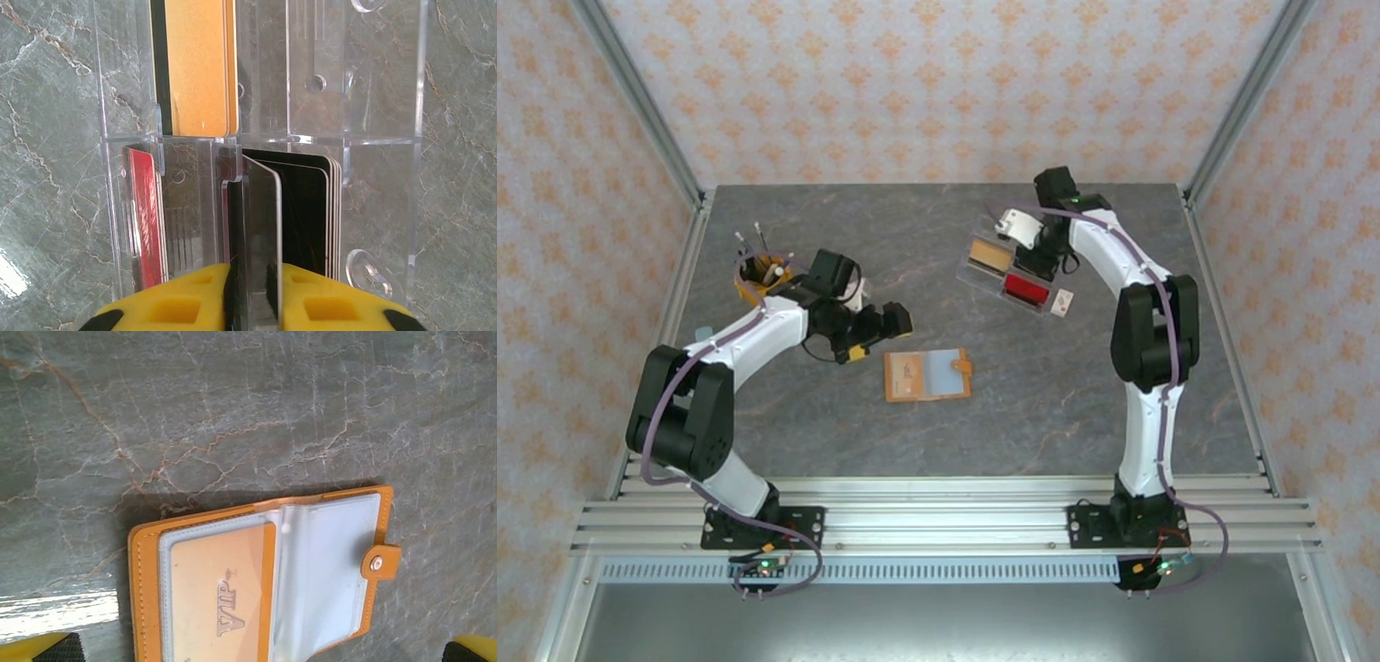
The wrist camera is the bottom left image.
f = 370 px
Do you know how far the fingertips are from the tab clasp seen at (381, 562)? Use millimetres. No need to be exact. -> Around 139 millimeters
